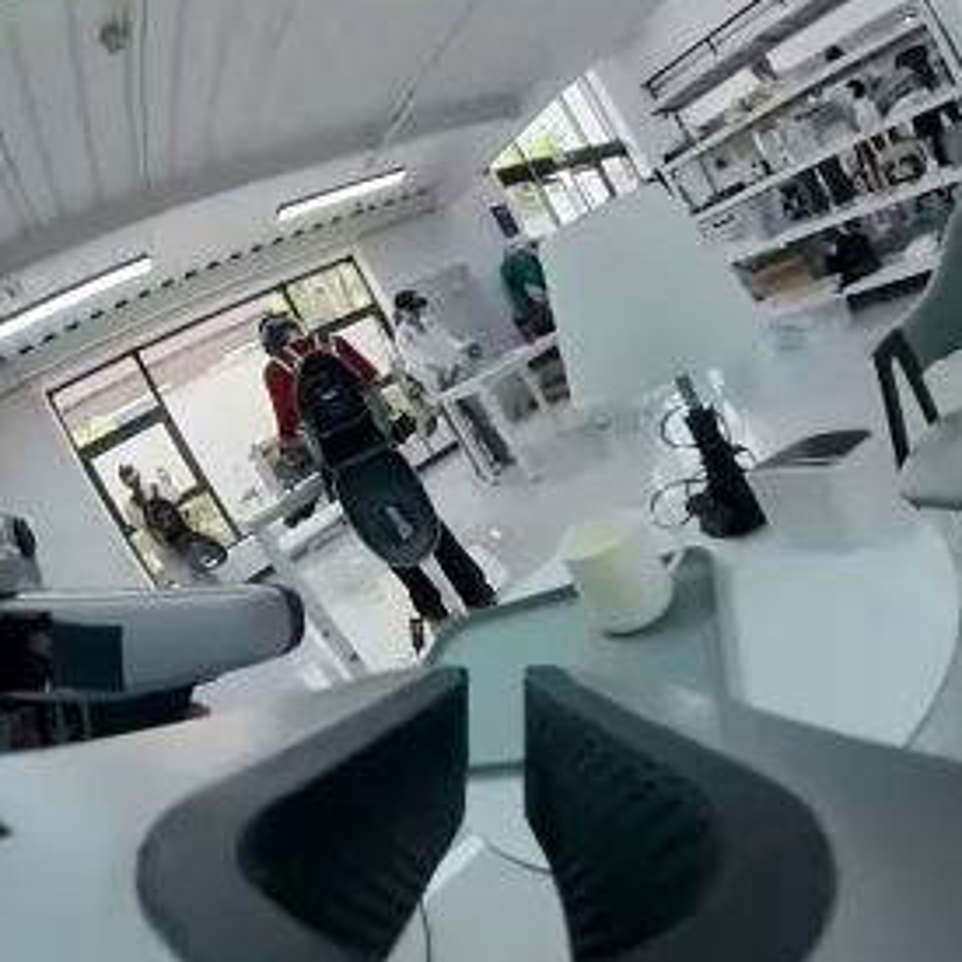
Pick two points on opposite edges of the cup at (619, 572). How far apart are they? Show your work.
Real span ≈ 9.2 cm
Edge pixels: (576, 594), (666, 548)
Span in the image = sqrt((666 - 576)^2 + (594 - 548)^2) = 101 px
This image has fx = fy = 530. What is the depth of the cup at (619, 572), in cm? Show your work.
Depth = focal length * real span / span in the image = 530 * 9.2 / 101 = 48.3 cm
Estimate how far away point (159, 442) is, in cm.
407.0
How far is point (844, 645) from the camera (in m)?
0.31
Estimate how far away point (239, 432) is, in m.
4.31
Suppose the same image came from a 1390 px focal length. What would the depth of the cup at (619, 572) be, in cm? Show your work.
Depth = focal length * real span / span in the image = 1390 * 9.2 / 101 = 126.6 cm
